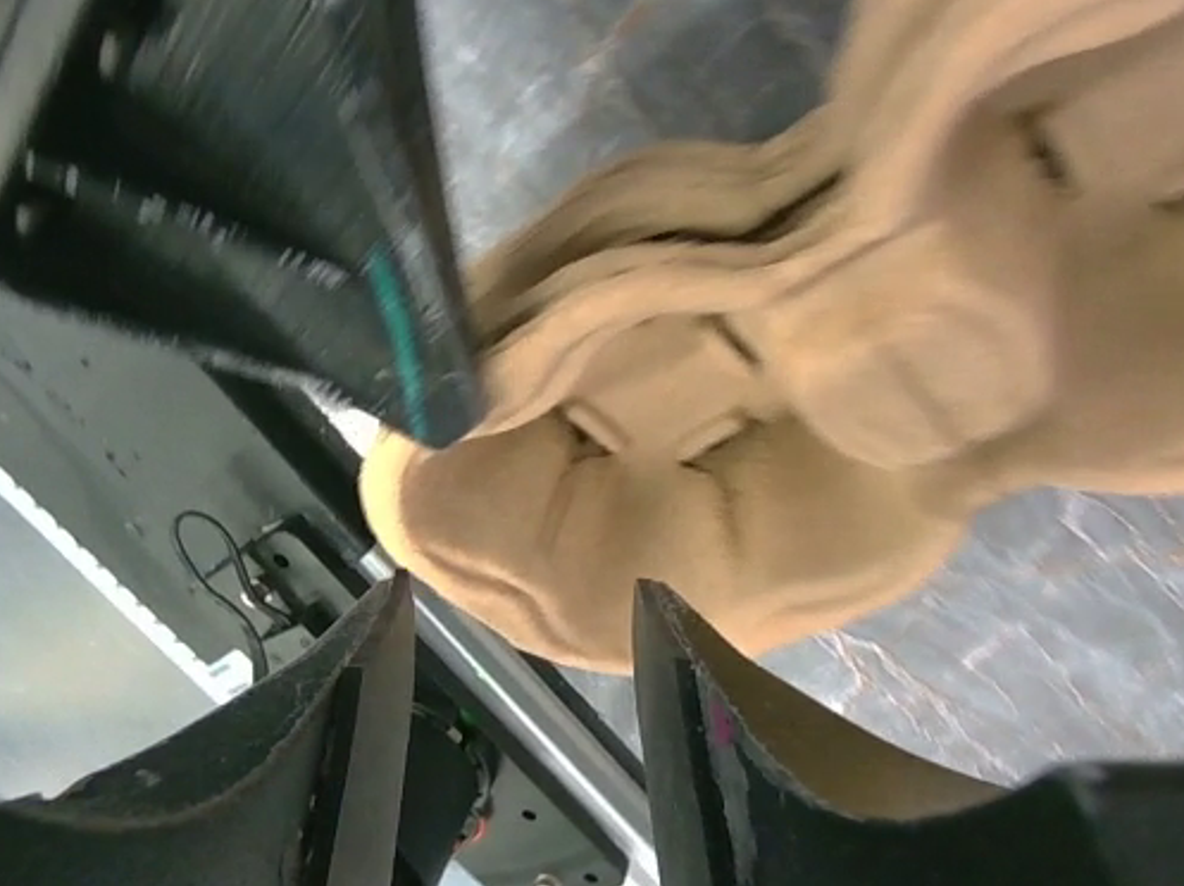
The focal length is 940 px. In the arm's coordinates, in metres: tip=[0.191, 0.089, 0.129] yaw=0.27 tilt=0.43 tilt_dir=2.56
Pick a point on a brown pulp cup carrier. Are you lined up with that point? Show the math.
Brown pulp cup carrier: pixel (1006, 272)
Where the gripper would land: (615, 411)
Offset right in the image: about 0.066 m
Offset up in the image: about 0.049 m
Image right, in the arm's axes = (cos(yaw), sin(yaw)) = (cos(0.27), sin(0.27)) = (0.964, 0.267)
Image up, in the arm's axes = (-sin(yaw), cos(yaw)) = (-0.267, 0.964)
Move = offset right * image right + offset up * image up = 0.066 * (0.964, 0.267) + 0.049 * (-0.267, 0.964) = (0.051, 0.065) m
Target = tip + move = (0.191, 0.089) + (0.051, 0.065) = (0.242, 0.154) m
Length of the move = sqrt(0.051^2 + 0.065^2) = 0.083 m
Lined up (within 0.02 m)? 0.083 >= 0.02, so no
